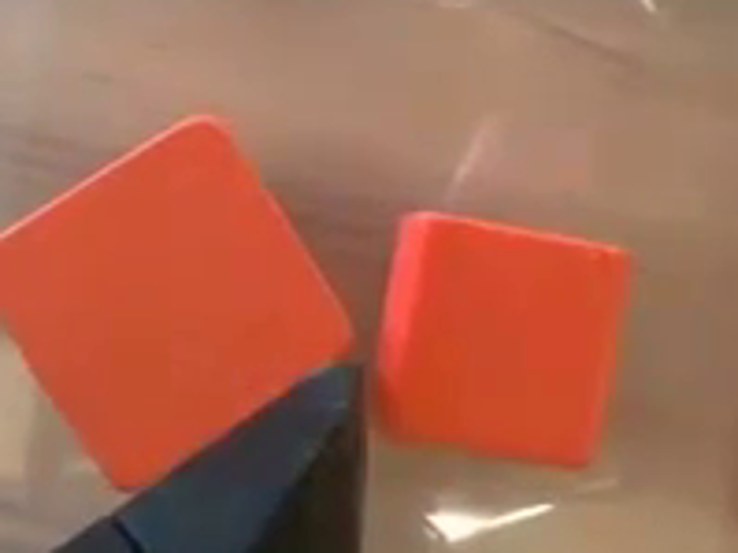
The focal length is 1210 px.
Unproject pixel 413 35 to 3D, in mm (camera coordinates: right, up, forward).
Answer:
(8, 40, 197)

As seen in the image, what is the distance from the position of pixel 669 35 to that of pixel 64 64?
0.099m

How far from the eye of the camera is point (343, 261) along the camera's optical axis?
19.6 centimetres

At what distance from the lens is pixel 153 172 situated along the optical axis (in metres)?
0.129

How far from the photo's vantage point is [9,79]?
19.3cm

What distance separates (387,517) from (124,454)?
0.247 ft

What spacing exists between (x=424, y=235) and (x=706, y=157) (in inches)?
2.58

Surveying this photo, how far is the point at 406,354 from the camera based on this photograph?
16.0cm

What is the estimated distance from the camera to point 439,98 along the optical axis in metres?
0.197

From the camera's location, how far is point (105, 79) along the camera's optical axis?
194 millimetres

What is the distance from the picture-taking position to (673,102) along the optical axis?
199 mm

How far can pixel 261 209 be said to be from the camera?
0.130m

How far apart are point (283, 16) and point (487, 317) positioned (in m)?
0.066

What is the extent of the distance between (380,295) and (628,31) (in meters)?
0.061

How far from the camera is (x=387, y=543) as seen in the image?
196mm

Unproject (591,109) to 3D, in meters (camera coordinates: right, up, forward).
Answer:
(0.038, 0.028, 0.199)

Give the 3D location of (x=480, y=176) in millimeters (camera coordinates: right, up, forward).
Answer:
(19, 17, 198)
